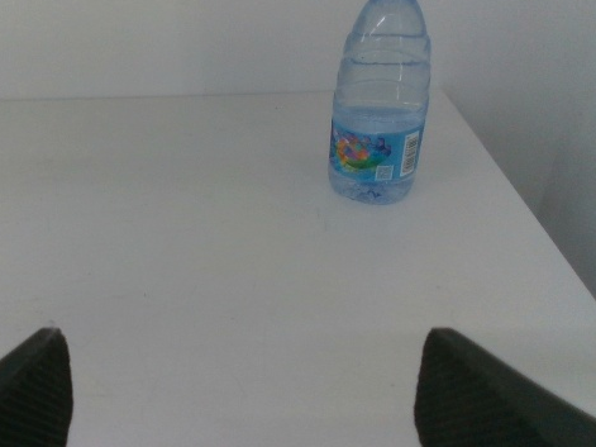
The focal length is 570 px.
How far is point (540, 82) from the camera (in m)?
0.599
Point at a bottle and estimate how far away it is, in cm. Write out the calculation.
Location: (384, 75)
Endpoints: (335, 93), (428, 100)
Apparent span = √((428 − 335)² + (100 − 93)²) = 93 px
Actual span ≈ 6.4 cm
Depth = focal length × actual span ÷ apparent span = 570 × 6.4 ÷ 93 = 39.2 cm
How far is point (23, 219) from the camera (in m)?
0.438
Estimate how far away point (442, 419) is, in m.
0.107
